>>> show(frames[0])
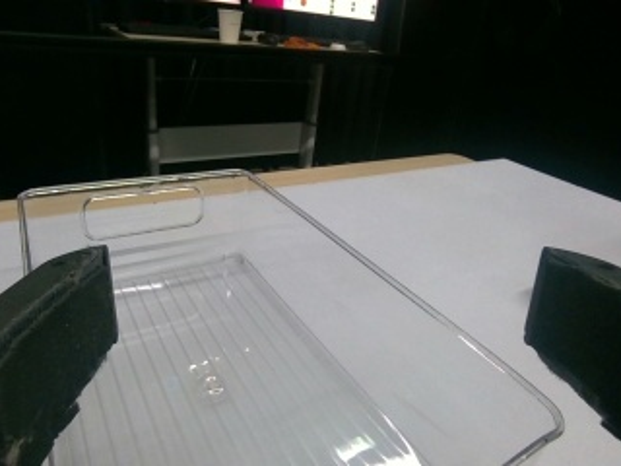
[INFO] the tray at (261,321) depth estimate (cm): 30
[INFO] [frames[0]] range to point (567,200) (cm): 61
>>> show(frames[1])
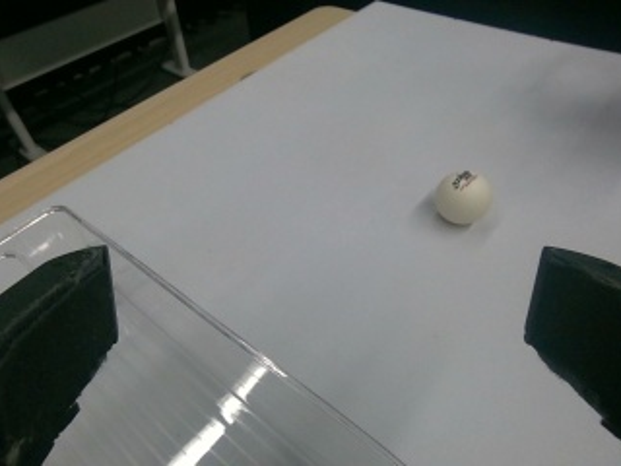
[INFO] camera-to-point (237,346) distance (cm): 27
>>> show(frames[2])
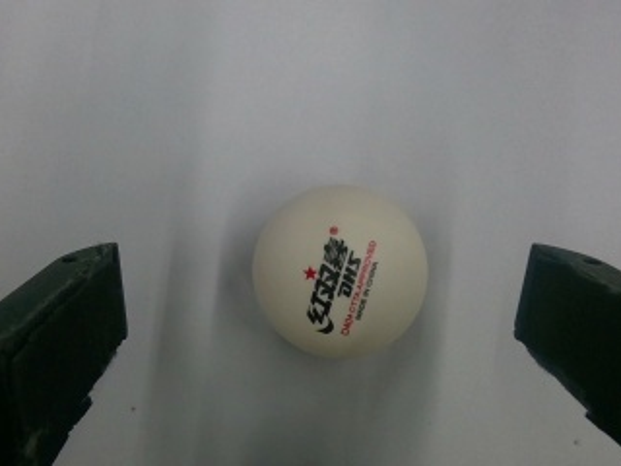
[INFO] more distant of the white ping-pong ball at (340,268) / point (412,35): point (412,35)
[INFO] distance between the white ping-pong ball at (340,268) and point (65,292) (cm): 5
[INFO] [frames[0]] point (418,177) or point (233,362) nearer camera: point (233,362)
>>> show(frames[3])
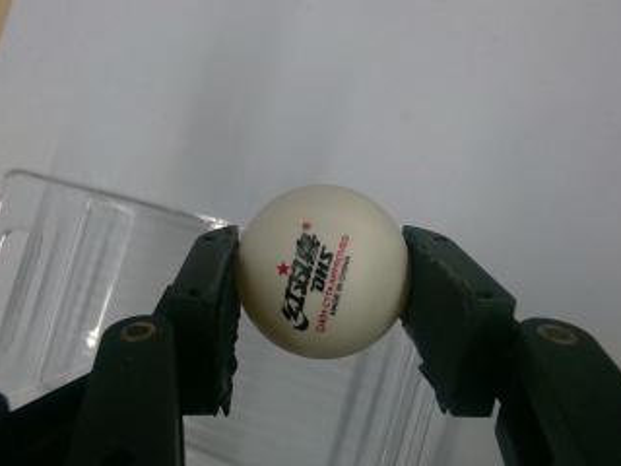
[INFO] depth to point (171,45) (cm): 32
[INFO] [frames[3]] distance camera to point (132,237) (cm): 31
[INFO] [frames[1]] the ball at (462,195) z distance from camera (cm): 31
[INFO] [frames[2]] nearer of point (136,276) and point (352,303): point (352,303)
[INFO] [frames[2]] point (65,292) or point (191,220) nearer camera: point (65,292)
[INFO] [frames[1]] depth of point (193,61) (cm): 216
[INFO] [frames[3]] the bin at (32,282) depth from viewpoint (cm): 32
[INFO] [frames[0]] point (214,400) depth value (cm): 23
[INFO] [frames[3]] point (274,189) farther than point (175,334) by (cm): 23
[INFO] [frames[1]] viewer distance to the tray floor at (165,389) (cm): 25
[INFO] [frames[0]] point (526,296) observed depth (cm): 38
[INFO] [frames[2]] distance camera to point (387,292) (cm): 9
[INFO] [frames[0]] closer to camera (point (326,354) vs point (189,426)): point (189,426)
